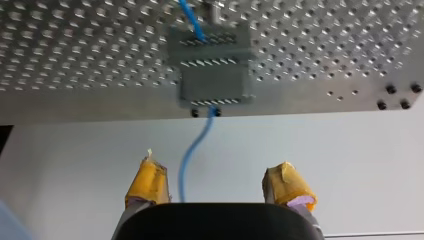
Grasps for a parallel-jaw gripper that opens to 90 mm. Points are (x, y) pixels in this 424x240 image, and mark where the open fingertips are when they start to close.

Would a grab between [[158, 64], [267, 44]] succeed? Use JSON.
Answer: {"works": true}

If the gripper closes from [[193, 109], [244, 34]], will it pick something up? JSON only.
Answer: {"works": false, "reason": "slips"}

